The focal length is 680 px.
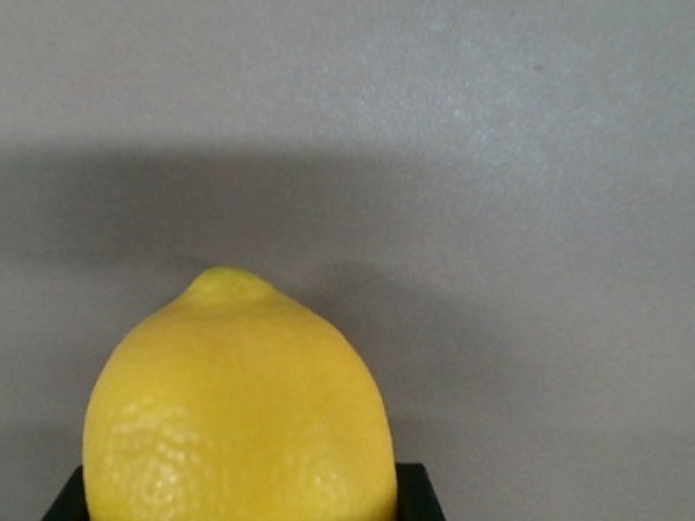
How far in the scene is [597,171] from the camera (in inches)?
6.73

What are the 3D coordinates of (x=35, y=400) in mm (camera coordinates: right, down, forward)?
(-83, 37, 175)

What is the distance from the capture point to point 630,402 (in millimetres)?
182

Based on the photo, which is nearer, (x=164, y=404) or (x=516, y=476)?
(x=164, y=404)

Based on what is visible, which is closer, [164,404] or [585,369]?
[164,404]

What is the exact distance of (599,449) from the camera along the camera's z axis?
0.184 m

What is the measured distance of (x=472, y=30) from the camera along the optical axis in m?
0.164

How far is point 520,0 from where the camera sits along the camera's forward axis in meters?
0.163

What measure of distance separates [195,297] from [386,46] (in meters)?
0.075

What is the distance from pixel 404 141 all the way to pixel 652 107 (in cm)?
6.0

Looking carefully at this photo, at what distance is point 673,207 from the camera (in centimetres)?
17.3

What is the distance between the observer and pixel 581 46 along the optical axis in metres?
0.165

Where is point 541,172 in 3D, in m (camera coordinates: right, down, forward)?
(0.047, -0.022, 0.170)

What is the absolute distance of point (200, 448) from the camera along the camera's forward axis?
4.65 inches

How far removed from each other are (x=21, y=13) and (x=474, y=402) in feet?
0.492

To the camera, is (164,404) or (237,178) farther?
(237,178)

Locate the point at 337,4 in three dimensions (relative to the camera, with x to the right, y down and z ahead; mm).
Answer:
(-2, -61, 161)

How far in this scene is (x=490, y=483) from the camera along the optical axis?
7.25 inches

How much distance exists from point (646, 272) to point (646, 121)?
37 millimetres

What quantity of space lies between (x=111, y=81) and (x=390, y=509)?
0.117m
